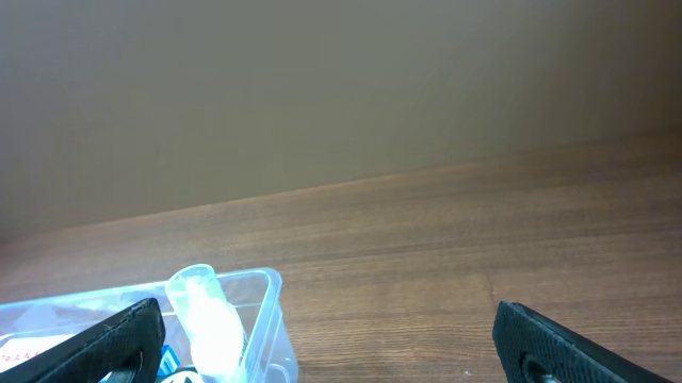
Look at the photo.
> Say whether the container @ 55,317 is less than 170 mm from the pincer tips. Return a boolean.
False
